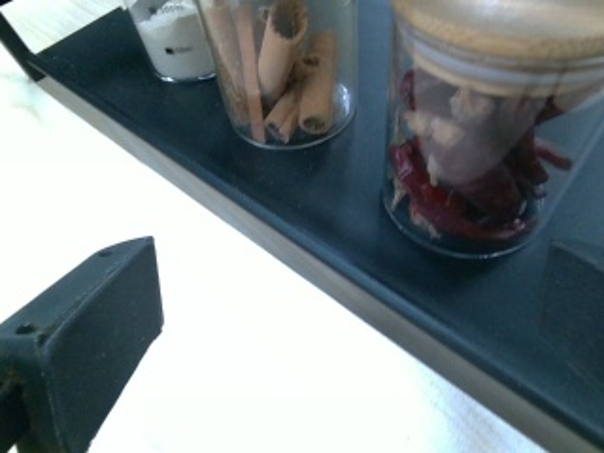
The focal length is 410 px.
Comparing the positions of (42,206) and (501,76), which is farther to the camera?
(42,206)

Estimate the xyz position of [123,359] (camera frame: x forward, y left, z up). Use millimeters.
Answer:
(80, 34, -26)

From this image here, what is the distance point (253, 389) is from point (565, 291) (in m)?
0.102

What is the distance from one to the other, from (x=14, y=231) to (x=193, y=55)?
0.125m

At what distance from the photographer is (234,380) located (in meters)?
0.145

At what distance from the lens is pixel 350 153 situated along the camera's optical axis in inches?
7.36

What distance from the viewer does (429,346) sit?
0.469ft

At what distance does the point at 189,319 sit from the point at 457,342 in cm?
9.8

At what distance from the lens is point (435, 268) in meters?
0.148

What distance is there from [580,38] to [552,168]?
4.6 cm

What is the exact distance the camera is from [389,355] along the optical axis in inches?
5.63

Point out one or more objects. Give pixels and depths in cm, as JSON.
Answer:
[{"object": "white powder jar", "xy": [168, 38], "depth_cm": 21.0}, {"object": "chili jar", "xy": [501, 142], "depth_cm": 10.7}, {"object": "cinnamon jar", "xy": [284, 65], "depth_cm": 16.4}]

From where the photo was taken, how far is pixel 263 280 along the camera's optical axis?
0.167 metres

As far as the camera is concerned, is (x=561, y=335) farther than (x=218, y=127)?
No

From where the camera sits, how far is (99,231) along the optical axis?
0.193m

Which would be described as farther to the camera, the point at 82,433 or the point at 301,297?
the point at 301,297

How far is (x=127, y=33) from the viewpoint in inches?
10.76

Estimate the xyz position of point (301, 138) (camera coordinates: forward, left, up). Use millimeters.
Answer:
(189, 0, 40)
